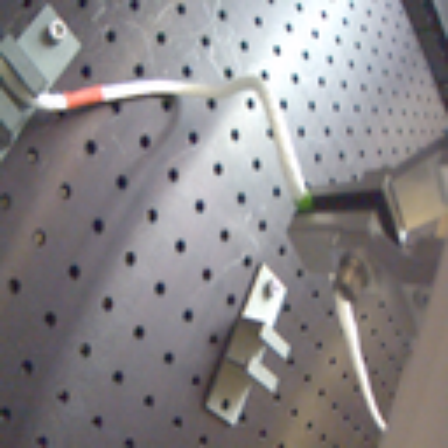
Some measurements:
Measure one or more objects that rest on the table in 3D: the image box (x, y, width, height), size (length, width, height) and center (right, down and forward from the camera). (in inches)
1. metal bracket: [206, 266, 84, 161]; [3.5, 1.3, 1.2]; [0.9, 2.6, 9.9] in

